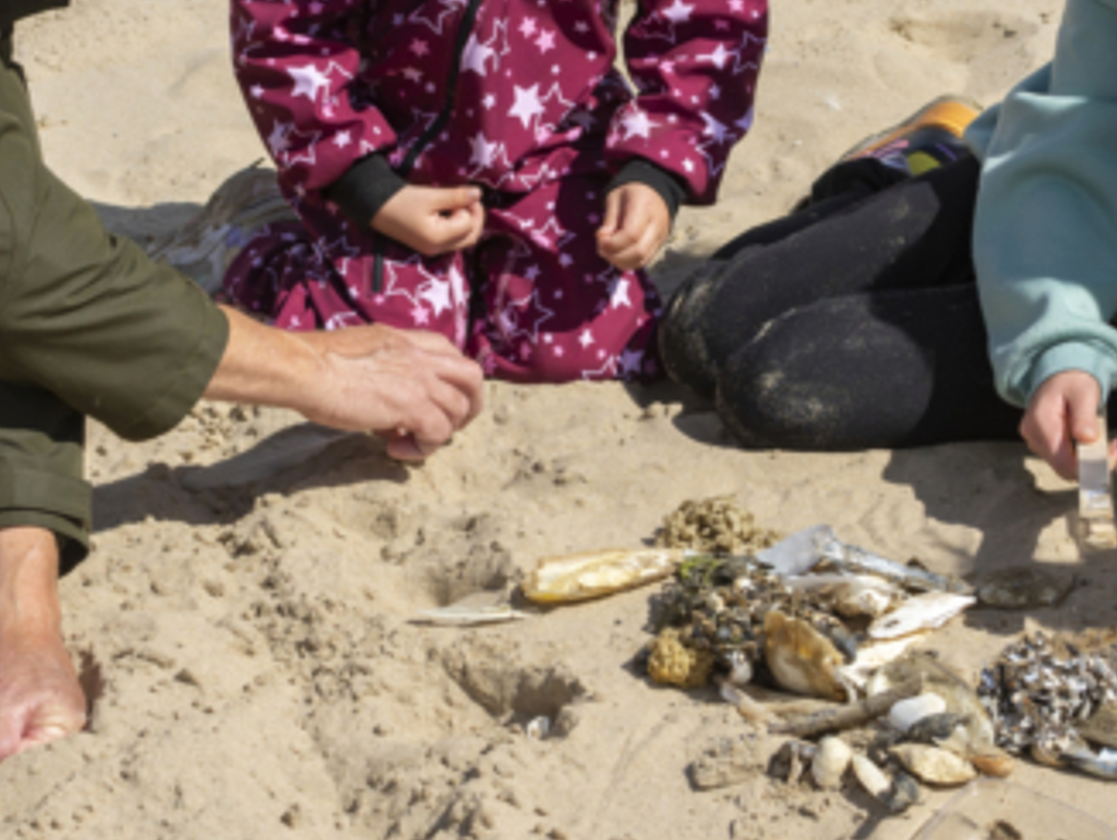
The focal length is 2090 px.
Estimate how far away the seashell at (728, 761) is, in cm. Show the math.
Edge pixels: (690, 760), (782, 743)
Actual size ≈ 10.0 cm
Apparent size = √((782 - 690)² + (760 - 743)²) = 94 px
Depth = focal length · actual size / apparent size = 2090 · 10.0 / 94 = 222.3 cm
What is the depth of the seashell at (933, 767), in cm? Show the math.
Edge pixels: (893, 757), (977, 772)
Actual size ≈ 8.9 cm
Apparent size = √((977 - 893)² + (772 - 757)²) = 85 px
Depth = focal length · actual size / apparent size = 2090 · 8.9 / 85 = 218.8 cm
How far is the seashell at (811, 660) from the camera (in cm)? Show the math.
Edge pixels: (767, 613), (848, 698)
Actual size ≈ 13.1 cm
Apparent size = √((848 - 767)² + (698 - 613)²) = 117 px
Depth = focal length · actual size / apparent size = 2090 · 13.1 / 117 = 234.0 cm
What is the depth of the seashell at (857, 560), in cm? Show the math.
Edge pixels: (761, 562), (965, 585)
Actual size ≈ 25.3 cm
Apparent size = √((965 - 761)² + (585 - 562)²) = 205 px
Depth = focal length · actual size / apparent size = 2090 · 25.3 / 205 = 257.9 cm
